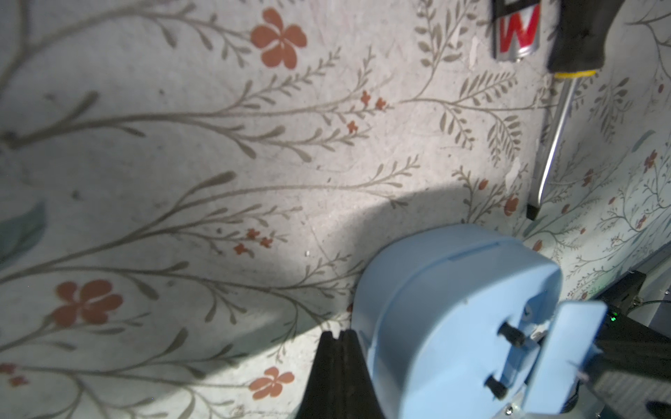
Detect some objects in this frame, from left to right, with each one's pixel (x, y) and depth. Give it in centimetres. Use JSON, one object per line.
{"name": "battery", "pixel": [517, 30], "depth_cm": 8.4}
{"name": "screwdriver", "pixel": [577, 52], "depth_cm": 9.9}

